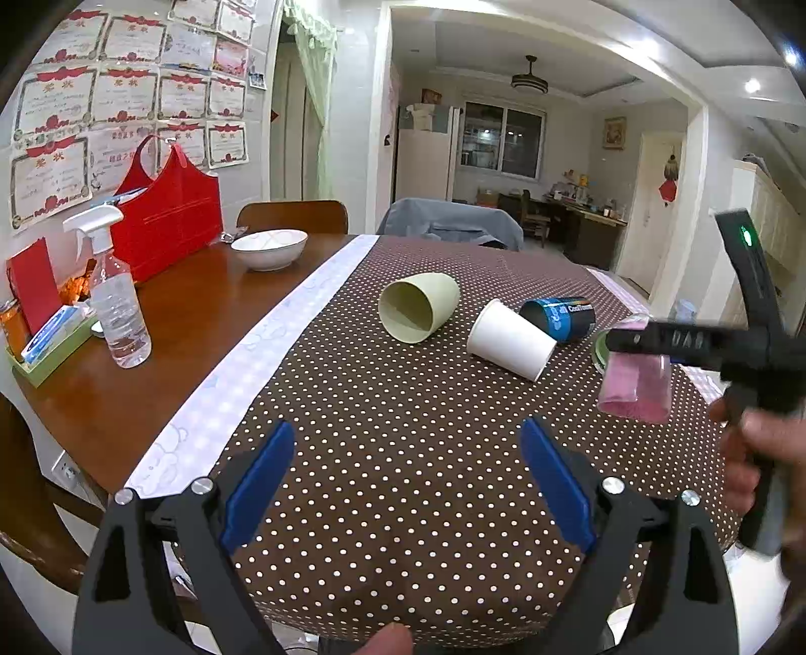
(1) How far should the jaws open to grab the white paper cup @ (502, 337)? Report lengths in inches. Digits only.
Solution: 2.3
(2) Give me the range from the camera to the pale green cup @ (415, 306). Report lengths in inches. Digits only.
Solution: 15.9
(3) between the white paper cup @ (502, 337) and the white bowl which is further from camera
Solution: white bowl
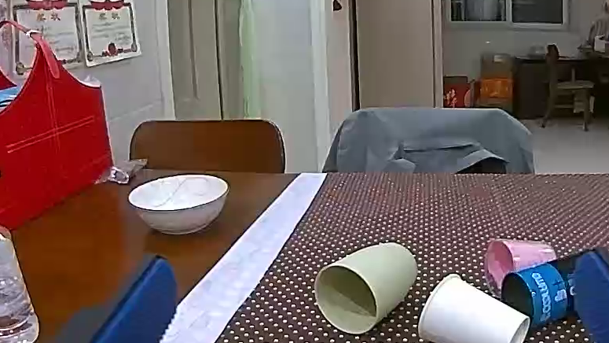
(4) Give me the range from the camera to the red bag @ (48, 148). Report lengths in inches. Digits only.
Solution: 30.8
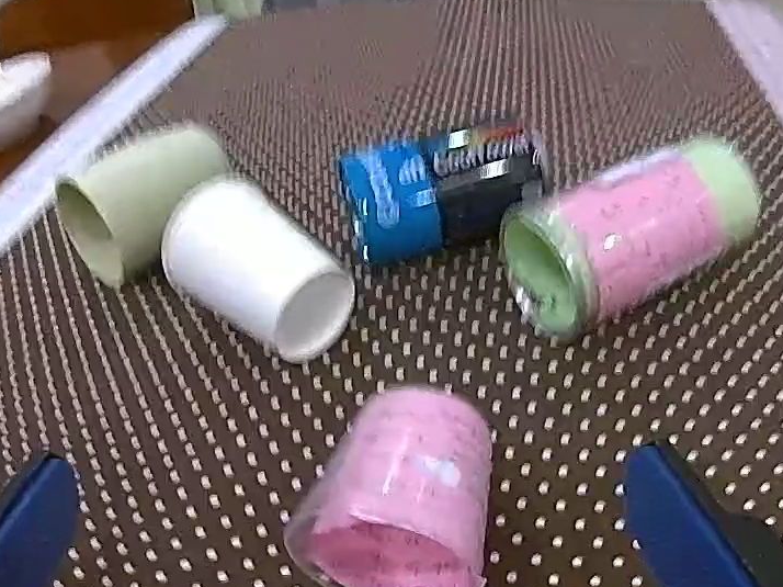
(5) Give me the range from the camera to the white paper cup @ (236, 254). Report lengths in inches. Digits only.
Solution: 13.1
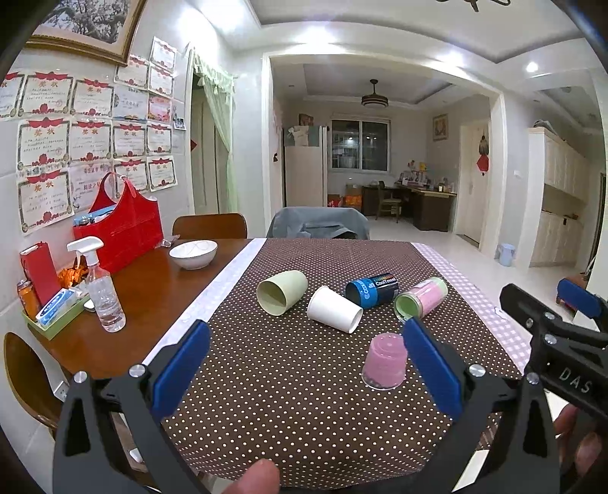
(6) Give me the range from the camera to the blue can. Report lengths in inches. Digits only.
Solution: 18.3
